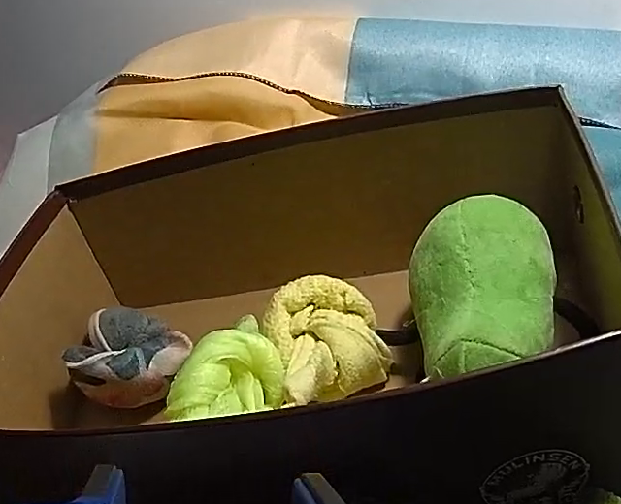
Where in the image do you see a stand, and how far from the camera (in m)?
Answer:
I can't see the stand here.
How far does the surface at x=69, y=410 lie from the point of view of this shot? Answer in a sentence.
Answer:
I'd say 0.425 m.
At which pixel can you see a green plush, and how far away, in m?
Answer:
x=483, y=288, 0.336 m
